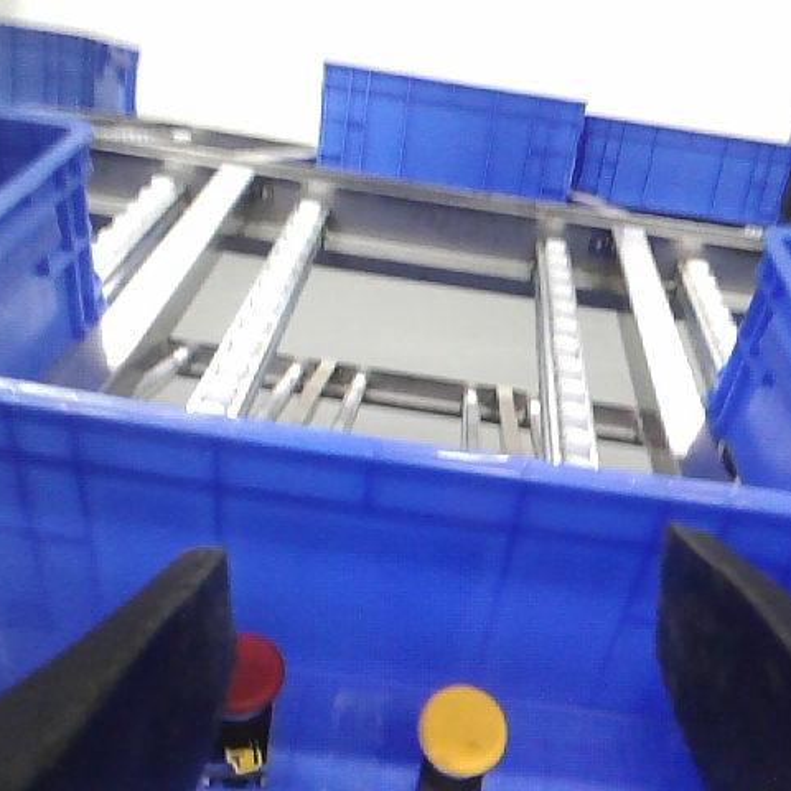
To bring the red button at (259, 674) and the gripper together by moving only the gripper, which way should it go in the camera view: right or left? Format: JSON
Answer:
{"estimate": "left"}
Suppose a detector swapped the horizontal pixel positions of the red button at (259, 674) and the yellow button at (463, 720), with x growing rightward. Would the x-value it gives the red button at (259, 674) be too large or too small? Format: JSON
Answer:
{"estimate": "too large"}
